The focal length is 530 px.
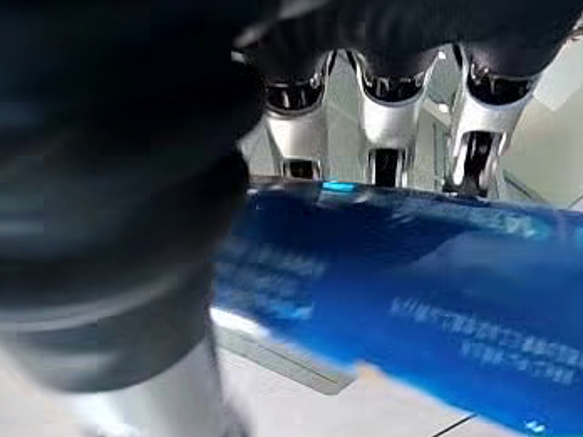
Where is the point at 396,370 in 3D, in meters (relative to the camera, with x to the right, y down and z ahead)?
(0.026, 0.038, 0.126)

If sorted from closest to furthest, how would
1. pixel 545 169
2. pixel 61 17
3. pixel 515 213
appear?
1. pixel 61 17
2. pixel 515 213
3. pixel 545 169

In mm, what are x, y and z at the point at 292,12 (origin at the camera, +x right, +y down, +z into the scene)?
(0, -25, 72)

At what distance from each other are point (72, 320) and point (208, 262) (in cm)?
2.0

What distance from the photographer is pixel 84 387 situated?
0.282ft

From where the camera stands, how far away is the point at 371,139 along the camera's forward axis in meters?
0.20

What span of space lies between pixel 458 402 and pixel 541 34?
77 mm

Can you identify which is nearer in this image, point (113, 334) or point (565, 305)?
point (113, 334)

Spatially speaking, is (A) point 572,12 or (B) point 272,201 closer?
(A) point 572,12

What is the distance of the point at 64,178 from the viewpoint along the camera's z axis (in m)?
0.06

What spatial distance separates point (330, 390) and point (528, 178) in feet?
1.20

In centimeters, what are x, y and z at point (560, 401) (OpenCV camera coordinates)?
(5.4, 3.6, 9.9)

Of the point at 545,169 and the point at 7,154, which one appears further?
the point at 545,169

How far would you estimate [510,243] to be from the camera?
12.4 cm

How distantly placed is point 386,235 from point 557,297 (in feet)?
0.15

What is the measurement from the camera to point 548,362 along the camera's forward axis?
101 mm

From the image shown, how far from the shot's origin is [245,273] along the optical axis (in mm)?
146

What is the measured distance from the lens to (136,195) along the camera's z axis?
0.06 m

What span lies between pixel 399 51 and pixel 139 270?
62 mm

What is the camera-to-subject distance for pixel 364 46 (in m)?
0.10

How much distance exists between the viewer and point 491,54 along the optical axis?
104 millimetres

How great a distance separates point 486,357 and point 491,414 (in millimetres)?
13

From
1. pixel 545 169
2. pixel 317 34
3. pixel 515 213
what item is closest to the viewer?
pixel 317 34
